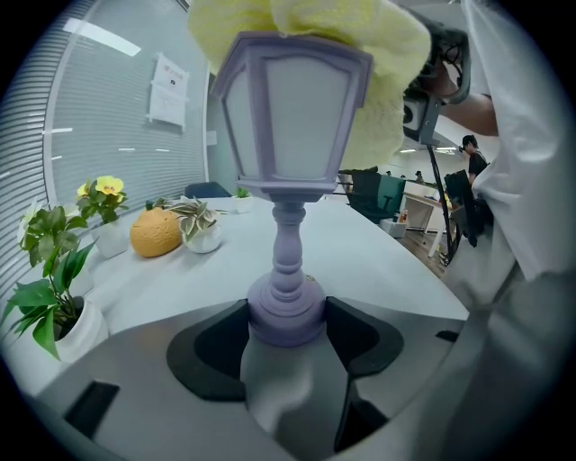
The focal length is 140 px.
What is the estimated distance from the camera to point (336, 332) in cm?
7.4

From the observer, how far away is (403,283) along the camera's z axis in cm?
13.8

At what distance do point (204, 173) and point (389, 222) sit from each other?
2.42m

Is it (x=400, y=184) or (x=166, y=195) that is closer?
(x=166, y=195)

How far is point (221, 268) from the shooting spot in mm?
165

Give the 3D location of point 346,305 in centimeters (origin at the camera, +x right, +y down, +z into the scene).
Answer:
(3.6, 4.5, 7.3)

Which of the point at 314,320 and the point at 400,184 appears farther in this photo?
the point at 400,184

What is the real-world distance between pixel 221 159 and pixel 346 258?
219.1 centimetres

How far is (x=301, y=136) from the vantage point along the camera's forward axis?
0.04m

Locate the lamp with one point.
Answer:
(292, 108)

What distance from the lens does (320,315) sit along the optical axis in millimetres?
99

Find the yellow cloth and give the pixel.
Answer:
[387,54]

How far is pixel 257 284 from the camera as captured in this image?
0.12 meters

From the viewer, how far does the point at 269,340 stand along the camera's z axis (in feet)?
0.28

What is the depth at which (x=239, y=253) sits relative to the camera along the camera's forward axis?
0.20m

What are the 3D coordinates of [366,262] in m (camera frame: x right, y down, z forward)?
(0.116, 0.046, 0.181)

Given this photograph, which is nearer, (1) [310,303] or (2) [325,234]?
(1) [310,303]

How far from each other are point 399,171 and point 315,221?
10.649 ft

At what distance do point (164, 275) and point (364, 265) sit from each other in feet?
0.92
